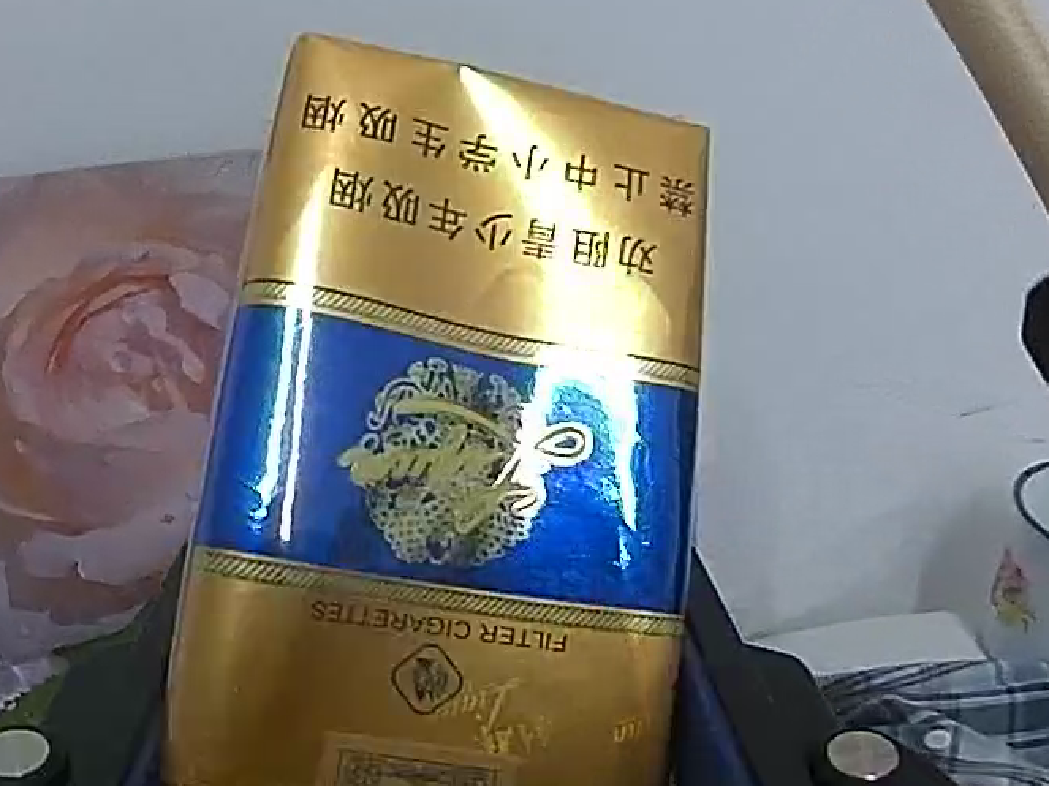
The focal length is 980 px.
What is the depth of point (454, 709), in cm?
8.7
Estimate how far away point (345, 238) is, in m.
0.095
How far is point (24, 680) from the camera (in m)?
0.314
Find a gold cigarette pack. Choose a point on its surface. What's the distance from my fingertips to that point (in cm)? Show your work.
Where the fingertips would meet: at (436, 567), depth ≈ 13.1 cm
Gold cigarette pack: at (442, 535), depth ≈ 9.0 cm
Forward = object depth − fingertip depth = 9.0 − 13.1 = -4.1 cm
Right of the fingertips ≈ 0.1 cm
Down from the fingertips ≈ -1.4 cm
Straight-line distance = √(forward² + right² + down²) = √((-4.1)² + 0.1² + (-1.4)²) = 4.3 cm
